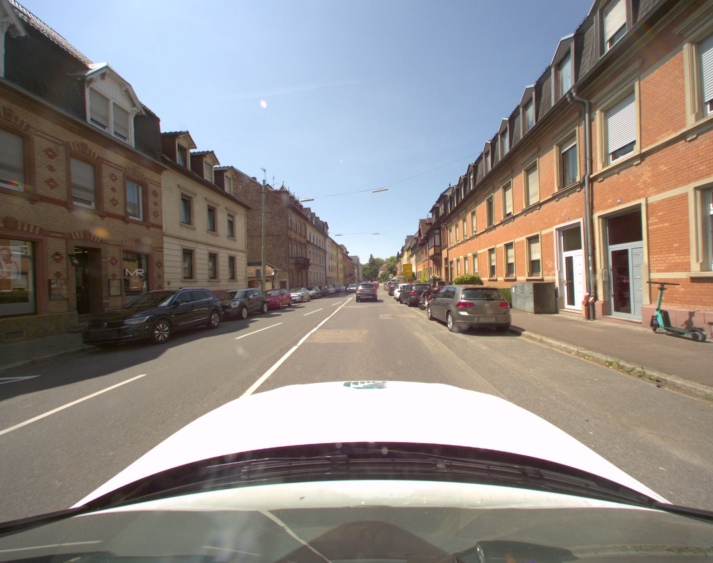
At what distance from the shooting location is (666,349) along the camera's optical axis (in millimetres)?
5293

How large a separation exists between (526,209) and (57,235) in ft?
62.1

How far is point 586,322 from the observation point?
8.70 metres

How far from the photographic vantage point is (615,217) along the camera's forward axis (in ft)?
26.6

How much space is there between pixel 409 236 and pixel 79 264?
74657mm

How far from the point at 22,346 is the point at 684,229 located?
18.2m

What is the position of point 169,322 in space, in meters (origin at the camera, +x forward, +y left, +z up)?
(8.25, 5.95, -1.28)

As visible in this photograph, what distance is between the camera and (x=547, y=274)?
37.5 feet

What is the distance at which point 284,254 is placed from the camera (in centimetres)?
3292

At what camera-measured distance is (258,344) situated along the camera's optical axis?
23.8ft

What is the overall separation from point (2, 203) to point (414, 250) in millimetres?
58066

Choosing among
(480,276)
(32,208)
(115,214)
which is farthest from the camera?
(480,276)

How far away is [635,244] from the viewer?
7.56m

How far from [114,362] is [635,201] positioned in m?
14.0

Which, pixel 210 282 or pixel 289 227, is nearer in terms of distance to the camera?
pixel 210 282

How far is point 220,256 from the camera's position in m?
19.1

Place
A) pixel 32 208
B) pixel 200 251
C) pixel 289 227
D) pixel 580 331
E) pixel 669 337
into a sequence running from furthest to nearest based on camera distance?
pixel 289 227
pixel 200 251
pixel 32 208
pixel 580 331
pixel 669 337

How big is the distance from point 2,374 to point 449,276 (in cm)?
2836

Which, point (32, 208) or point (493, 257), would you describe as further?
point (493, 257)

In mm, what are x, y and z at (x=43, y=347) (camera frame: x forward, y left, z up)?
(7922, 9429, -1996)

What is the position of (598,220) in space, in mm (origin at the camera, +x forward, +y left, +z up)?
(8562, -7592, 1871)

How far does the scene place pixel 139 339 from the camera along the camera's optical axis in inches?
284

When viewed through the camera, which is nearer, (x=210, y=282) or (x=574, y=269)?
(x=574, y=269)
